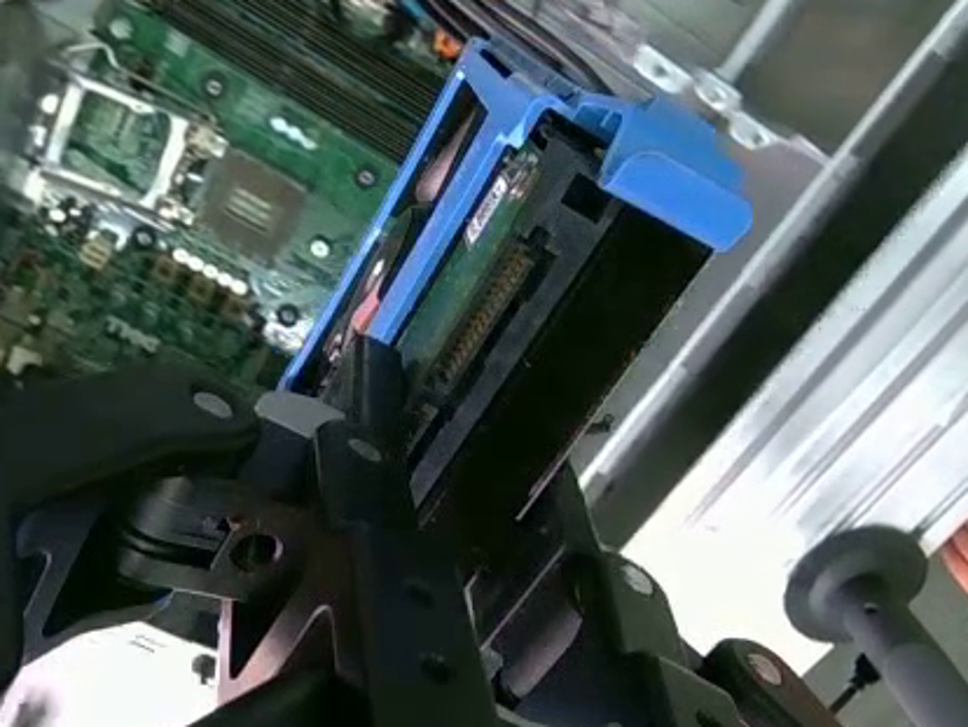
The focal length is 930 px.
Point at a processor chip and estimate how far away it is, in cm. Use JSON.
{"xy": [251, 211], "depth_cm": 41.8}
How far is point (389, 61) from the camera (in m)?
0.382
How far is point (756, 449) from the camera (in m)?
0.503
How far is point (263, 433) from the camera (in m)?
0.118
